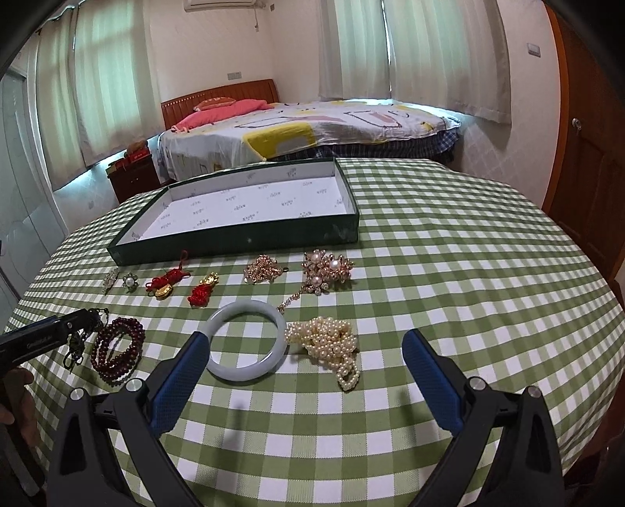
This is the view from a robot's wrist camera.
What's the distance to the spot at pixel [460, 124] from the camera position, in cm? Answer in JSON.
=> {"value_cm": 110.8}
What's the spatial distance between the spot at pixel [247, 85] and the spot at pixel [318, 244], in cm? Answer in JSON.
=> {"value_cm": 289.7}
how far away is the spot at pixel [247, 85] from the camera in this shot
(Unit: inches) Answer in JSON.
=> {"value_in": 83.5}
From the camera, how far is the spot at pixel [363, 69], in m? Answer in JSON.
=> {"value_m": 1.324}
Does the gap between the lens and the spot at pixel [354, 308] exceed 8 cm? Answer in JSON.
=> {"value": true}
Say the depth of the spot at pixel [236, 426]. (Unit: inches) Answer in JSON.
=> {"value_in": 4.7}
